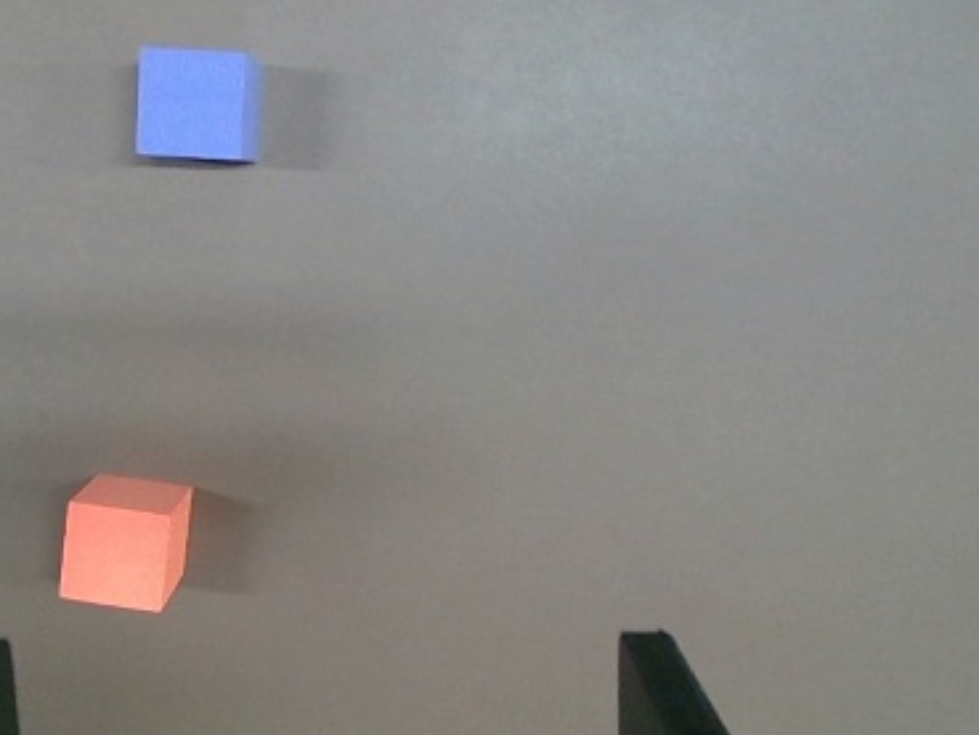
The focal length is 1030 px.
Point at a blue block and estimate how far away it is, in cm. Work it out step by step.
Position in the image: (200, 96)
Edge pixels: (139, 101), (259, 107)
Size in pixels = √((259 - 139)² + (107 - 101)²) = 120 px
True size ≈ 6.6 cm
Distance = focal length · true size / size in pixels = 1030 · 6.6 / 120 = 56.6 cm
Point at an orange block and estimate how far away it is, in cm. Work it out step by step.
Position in the image: (128, 526)
Edge pixels: (117, 607), (133, 478)
Size in pixels = √((133 - 117)² + (607 - 478)²) = 130 px
True size ≈ 8.0 cm
Distance = focal length · true size / size in pixels = 1030 · 8.0 / 130 = 63.4 cm
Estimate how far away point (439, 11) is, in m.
0.620
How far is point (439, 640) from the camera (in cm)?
66.9
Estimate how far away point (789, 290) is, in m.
0.632
